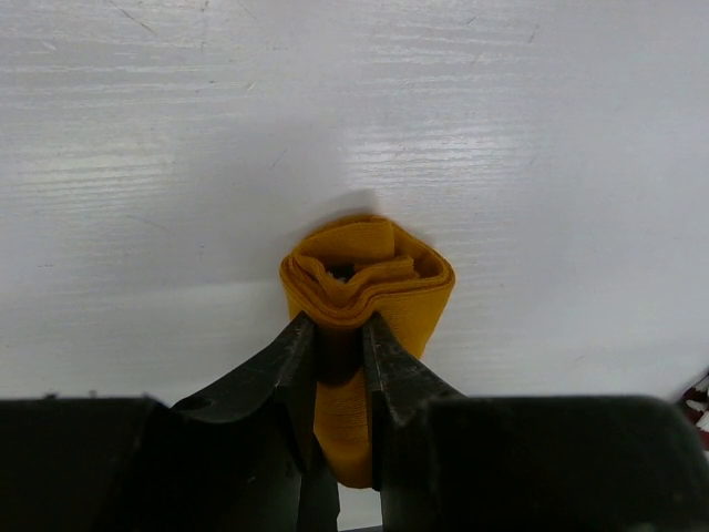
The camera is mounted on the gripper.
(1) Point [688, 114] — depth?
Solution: About 5.9in
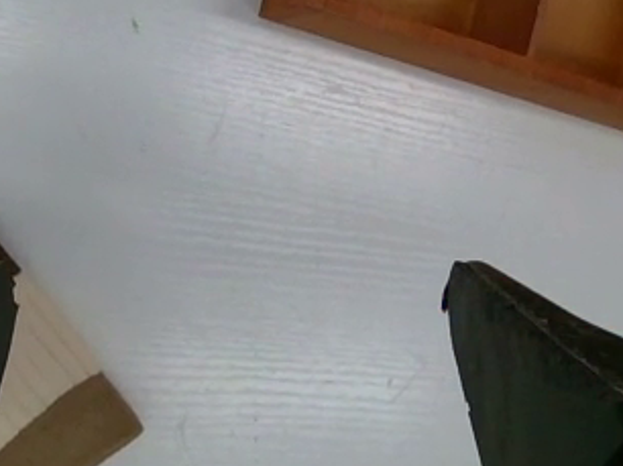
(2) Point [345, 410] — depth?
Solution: About 13.3in
